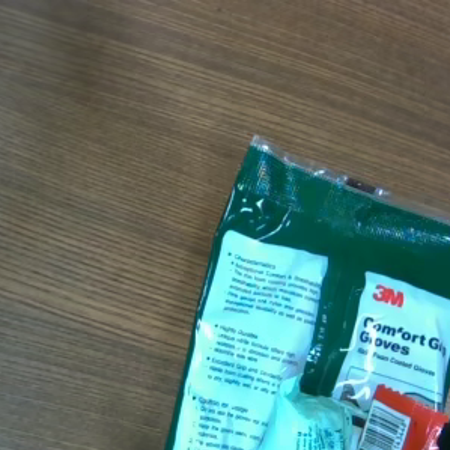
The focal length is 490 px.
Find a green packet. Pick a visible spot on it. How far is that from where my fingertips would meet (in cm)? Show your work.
Where the fingertips would meet: at (181, 444), depth ≈ 9.5 cm
Green packet: at (339, 295), depth ≈ 22.9 cm
Ahead = object depth - fingertip depth = 22.9 - 9.5 = 13.4 cm
Right of the fingertips ≈ 7.3 cm
Down from the fingertips ≈ -2.2 cm
Total distance = √(ahead² + right² + down²) = √(13.4² + 7.3² + (-2.2)²) = 15.4 cm
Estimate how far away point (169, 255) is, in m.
0.235
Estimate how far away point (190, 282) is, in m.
0.235
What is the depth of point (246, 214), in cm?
23.2
